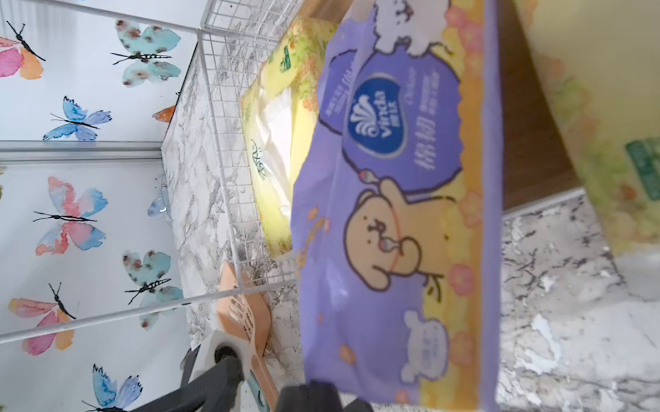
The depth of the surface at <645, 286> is 152 millimetres.
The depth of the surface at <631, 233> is 108 millimetres.
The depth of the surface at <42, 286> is 627 millimetres.
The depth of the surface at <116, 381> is 651 millimetres.
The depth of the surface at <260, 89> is 249 millimetres.
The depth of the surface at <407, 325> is 91 millimetres.
